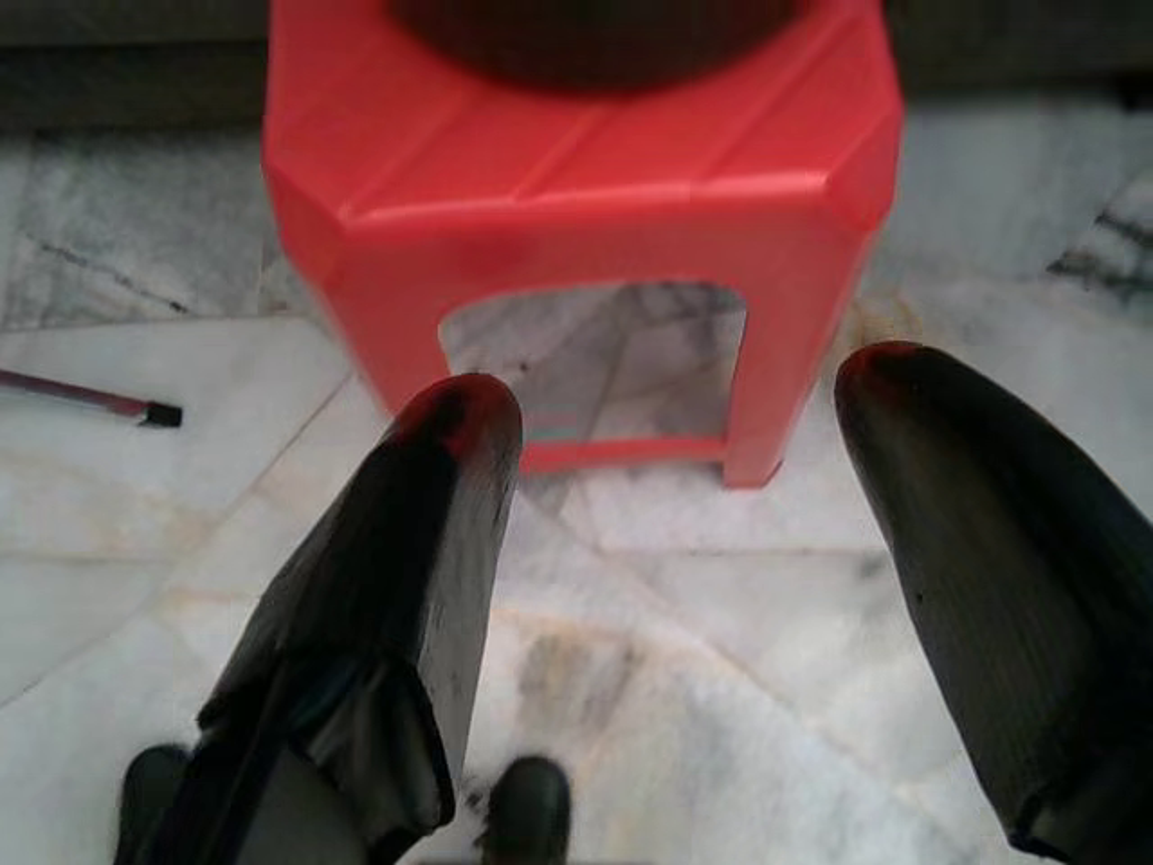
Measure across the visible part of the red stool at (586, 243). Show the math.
Real span ≈ 24.3 cm
Endpoints: (283, 243), (867, 243)
Span in pixels = 867 − 283 = 584 px
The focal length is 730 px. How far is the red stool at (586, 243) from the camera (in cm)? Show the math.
Distance from the camera = focal length × real span / span in pixels = 730 × 24.3 / 584 = 30.4 cm
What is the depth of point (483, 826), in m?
0.618
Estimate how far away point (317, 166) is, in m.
0.290
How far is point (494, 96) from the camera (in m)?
0.281
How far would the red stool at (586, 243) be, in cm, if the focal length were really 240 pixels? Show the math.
Distance from the camera = focal length × real span / span in pixels = 240 × 24.3 / 584 = 10.0 cm
